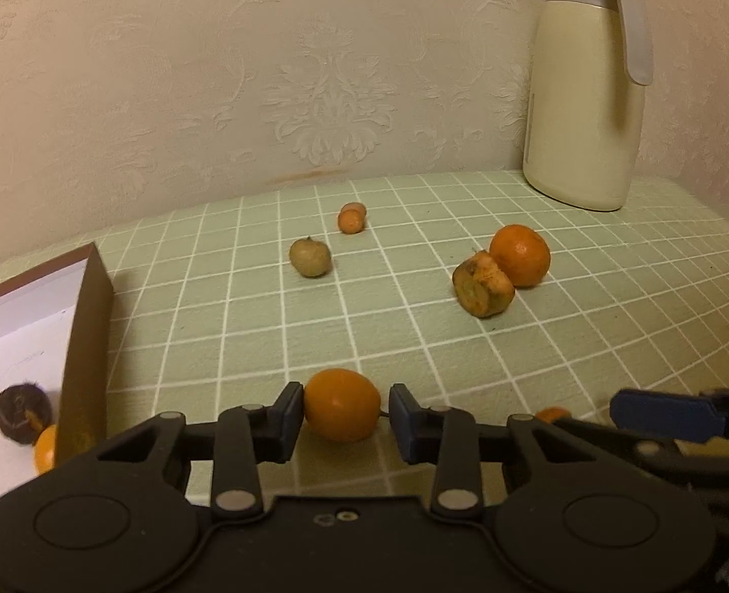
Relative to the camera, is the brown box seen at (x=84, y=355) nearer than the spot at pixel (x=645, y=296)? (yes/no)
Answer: Yes
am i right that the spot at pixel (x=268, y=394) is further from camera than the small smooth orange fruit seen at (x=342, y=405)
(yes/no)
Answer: Yes
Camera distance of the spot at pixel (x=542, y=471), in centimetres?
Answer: 6.5
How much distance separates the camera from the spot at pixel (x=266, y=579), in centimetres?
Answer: 4.2
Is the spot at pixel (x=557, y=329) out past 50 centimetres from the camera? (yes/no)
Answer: No
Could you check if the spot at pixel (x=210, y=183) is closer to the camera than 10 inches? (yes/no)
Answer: No
